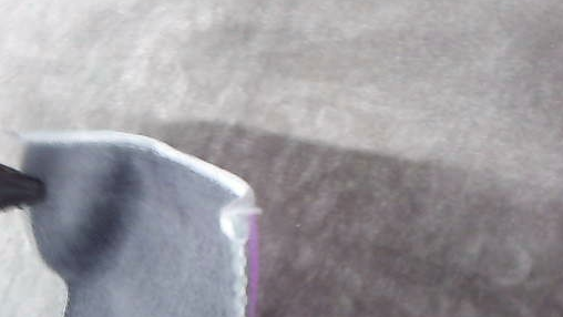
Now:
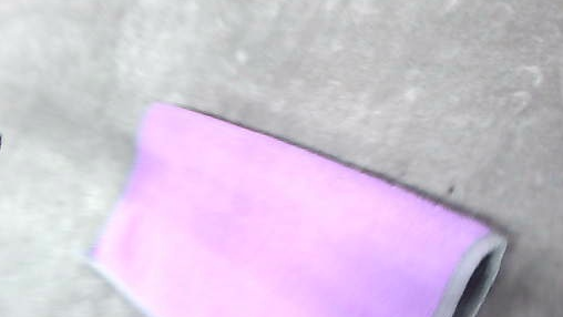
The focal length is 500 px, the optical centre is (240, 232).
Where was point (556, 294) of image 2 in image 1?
out of view
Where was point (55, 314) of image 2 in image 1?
out of view
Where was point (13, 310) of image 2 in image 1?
out of view
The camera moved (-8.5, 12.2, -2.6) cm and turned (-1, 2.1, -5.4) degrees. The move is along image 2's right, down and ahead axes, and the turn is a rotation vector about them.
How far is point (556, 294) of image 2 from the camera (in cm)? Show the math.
In image 1: out of view, so can't triangulate
Estimated depth ≈ 18.4 cm
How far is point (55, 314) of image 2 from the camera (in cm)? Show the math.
In image 1: out of view, so can't triangulate
Estimated depth ≈ 35.9 cm
